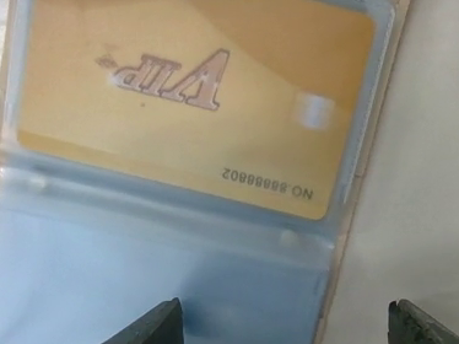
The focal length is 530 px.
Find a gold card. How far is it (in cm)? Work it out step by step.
Position in the image: (193, 82)
Endpoints: (28, 38), (352, 119)
Size in pixels = sqrt((352 - 28)^2 + (119 - 38)^2) = 334 px
Physical size ≈ 8.7 cm
Depth = focal length * physical size / size in pixels = 530 * 8.7 / 334 = 13.8 cm
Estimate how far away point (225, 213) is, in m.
0.147
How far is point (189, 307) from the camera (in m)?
0.151
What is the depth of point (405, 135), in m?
0.151
